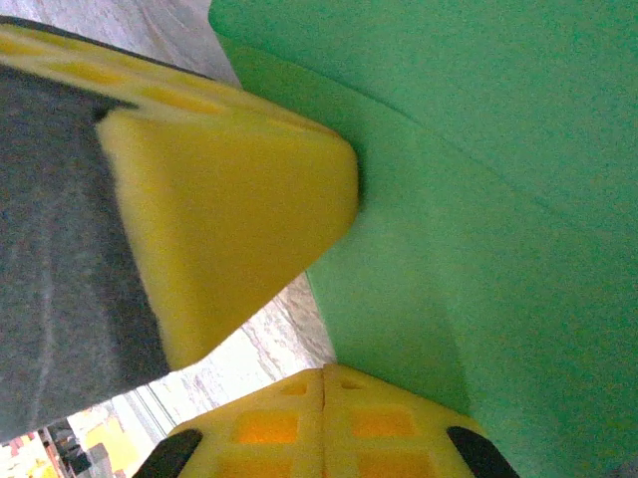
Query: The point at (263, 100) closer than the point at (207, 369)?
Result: yes
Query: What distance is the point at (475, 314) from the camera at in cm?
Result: 6.2 centimetres
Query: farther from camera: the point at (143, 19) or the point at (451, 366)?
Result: the point at (143, 19)
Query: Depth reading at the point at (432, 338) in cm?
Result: 6.9 centimetres
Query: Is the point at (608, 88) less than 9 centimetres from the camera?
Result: yes
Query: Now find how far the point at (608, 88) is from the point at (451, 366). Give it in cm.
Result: 4.8 centimetres
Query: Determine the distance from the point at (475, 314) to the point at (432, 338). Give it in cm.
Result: 1.0 centimetres
